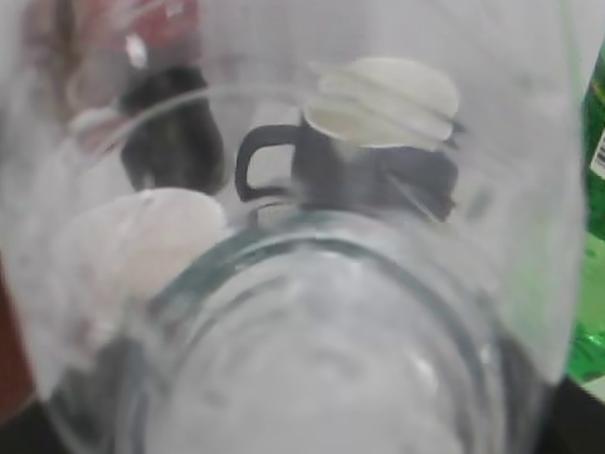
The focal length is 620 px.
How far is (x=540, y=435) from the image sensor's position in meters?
0.074

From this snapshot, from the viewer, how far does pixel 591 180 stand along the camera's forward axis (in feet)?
0.676

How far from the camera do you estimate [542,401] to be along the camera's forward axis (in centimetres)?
8.2

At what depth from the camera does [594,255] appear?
0.734 ft

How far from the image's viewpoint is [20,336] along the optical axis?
0.880ft

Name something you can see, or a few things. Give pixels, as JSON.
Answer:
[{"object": "clear bottle", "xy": [291, 255]}]

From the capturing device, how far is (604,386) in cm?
26.3

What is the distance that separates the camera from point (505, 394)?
86 millimetres

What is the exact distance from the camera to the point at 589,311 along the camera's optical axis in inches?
9.65

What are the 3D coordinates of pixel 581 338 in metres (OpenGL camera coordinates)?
(0.116, -0.046, -0.255)
